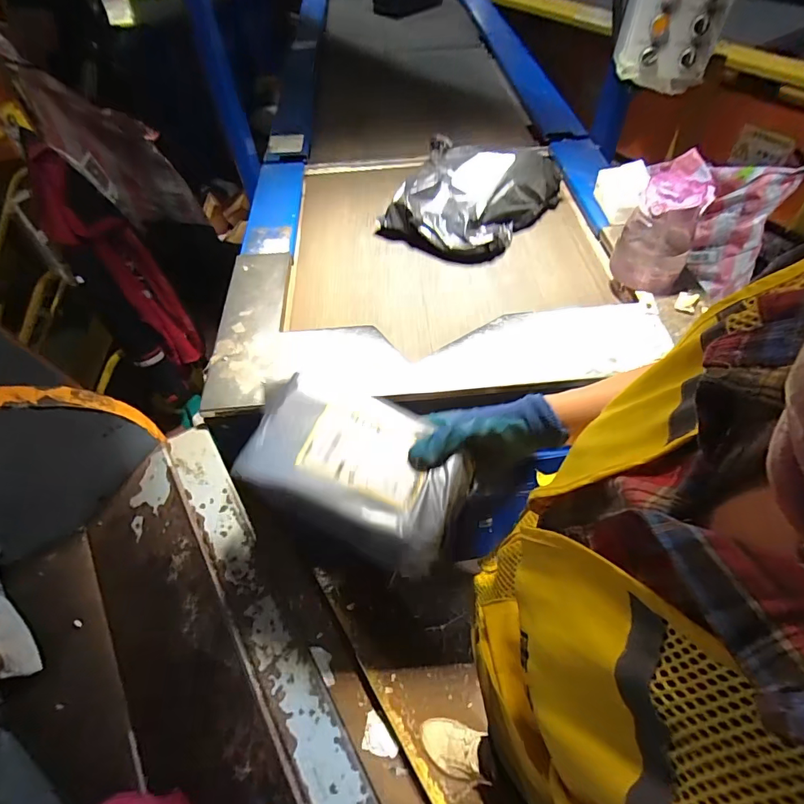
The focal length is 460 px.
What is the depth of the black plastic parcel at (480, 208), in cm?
99.7
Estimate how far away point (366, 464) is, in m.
0.446
